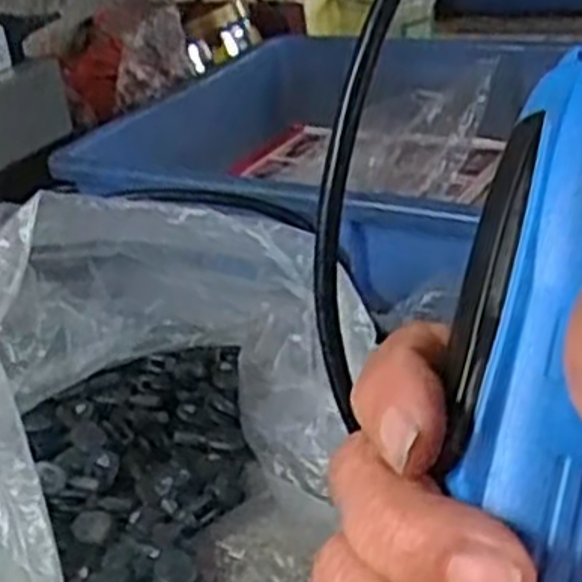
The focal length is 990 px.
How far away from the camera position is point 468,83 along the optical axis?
2.582 ft

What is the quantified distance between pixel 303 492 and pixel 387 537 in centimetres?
22.8

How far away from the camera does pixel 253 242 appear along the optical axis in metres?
0.400

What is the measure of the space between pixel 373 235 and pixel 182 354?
12.2 centimetres

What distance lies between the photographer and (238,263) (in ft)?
1.354

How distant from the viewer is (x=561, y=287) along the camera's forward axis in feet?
0.600

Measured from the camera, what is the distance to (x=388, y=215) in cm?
52.2

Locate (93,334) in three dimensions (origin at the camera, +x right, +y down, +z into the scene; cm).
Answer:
(-9.1, 2.0, 45.3)

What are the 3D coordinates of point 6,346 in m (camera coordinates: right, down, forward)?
(-0.118, 0.023, 0.404)

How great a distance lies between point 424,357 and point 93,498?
27.1 cm

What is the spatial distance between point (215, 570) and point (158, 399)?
0.123 metres

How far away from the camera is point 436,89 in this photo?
800 mm

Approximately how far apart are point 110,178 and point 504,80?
32.9 cm

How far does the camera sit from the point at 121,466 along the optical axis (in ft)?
1.474

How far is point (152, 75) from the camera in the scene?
31.77 inches

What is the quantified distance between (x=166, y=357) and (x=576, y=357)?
1.152 feet

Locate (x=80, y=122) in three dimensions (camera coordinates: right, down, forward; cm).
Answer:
(-17.5, -13.9, 82.7)

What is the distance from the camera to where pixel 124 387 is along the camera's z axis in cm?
48.6

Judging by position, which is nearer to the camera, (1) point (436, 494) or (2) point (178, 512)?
(1) point (436, 494)
